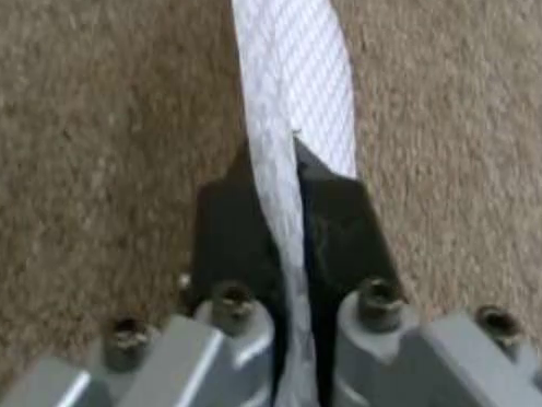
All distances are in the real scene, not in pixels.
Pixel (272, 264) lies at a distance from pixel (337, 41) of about 3.3 inches.
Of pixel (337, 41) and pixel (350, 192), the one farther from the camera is pixel (337, 41).
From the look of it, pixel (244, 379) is 3.5 inches from the camera.
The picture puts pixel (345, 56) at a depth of 6.7 inches.
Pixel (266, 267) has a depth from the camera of 4.0 inches.
